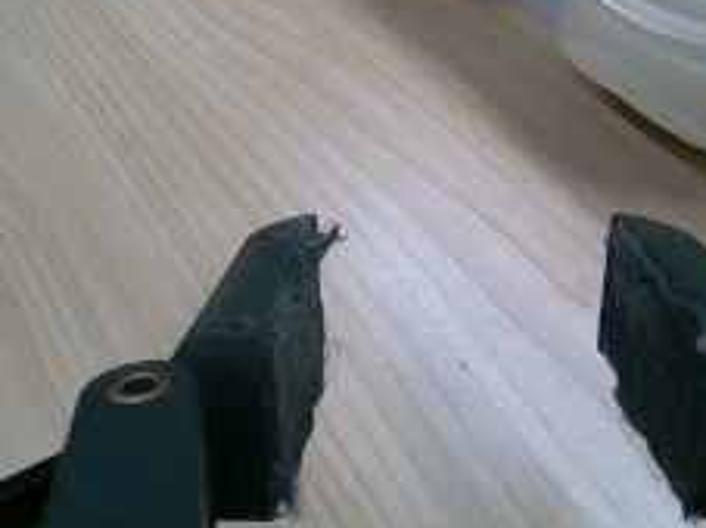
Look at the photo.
[request] What's the range from the camera to pixel <670, 333>? Answer in a sentence.
[reply] It's 8 cm away.
[request] What's the range from the camera to pixel <664, 333>? Answer in a sentence.
[reply] It's 8 cm away.
[request] What's the range from the camera to pixel <262, 100>? Answer in a sentence.
[reply] It's 22 cm away.
[request] What's the range from the camera to pixel <48, 169>? Answer in a sentence.
[reply] It's 22 cm away.
[request] What's the range from the camera to pixel <309, 473>? Answer in a sentence.
[reply] It's 16 cm away.
